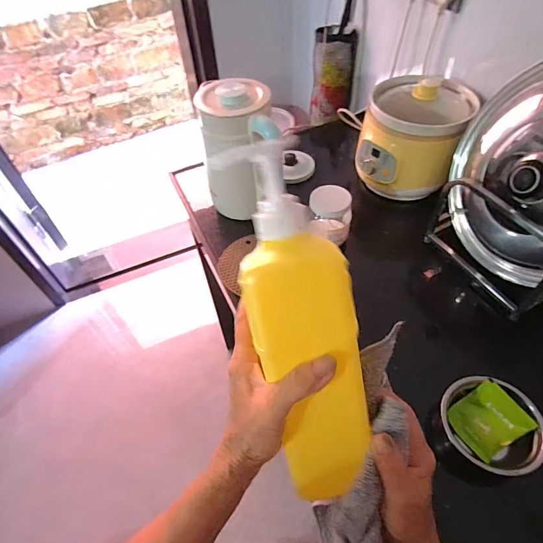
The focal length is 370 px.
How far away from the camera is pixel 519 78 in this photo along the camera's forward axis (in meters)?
0.595

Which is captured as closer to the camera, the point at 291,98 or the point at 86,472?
the point at 86,472

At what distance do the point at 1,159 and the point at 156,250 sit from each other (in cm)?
80.7

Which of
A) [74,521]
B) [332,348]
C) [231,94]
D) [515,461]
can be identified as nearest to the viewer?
[332,348]

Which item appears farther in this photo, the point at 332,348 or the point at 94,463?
the point at 94,463

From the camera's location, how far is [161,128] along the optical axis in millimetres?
2720

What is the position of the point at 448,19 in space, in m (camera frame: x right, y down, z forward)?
(0.339, -0.475, 0.760)

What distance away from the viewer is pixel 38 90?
2317 millimetres

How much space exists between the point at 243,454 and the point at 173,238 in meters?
2.001

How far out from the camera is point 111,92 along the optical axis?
2.499 meters

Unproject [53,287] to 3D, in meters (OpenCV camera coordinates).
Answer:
(-0.948, 0.079, 1.600)

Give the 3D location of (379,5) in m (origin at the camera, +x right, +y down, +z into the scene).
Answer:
(0.250, -0.608, 0.923)

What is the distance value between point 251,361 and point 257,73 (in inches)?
51.99

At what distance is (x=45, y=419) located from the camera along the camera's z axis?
1299mm

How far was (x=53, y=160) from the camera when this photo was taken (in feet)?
8.232

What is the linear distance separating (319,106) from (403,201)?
1.566 feet

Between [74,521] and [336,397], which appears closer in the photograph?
[336,397]

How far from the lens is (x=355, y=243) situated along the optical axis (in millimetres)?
860

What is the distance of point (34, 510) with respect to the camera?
1.141 m

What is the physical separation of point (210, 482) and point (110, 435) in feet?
3.916

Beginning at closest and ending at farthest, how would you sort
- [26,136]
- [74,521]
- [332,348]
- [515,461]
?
[332,348], [515,461], [74,521], [26,136]

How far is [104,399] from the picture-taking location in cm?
129.3

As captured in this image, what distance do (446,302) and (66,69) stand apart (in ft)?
8.347
